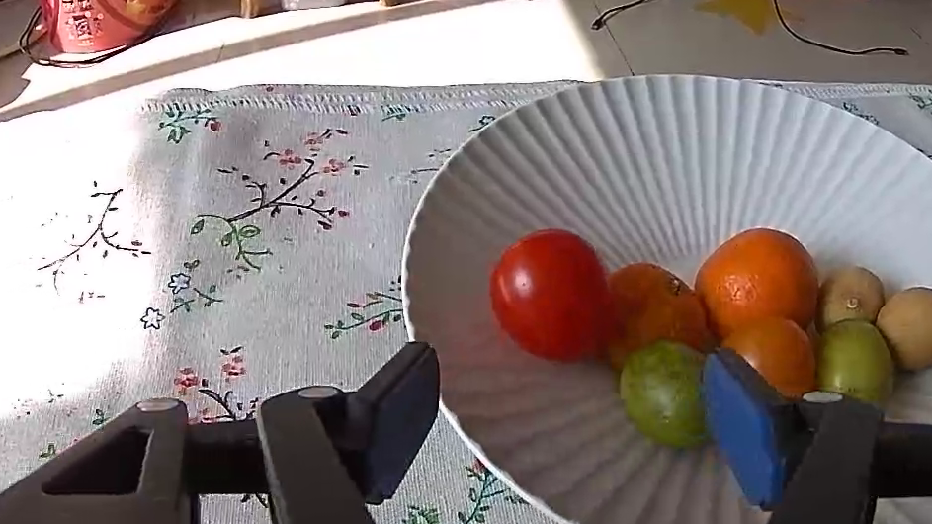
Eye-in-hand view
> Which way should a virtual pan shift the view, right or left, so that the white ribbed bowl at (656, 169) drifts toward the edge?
Left.
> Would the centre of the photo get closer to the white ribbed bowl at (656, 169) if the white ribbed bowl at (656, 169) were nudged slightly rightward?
No.
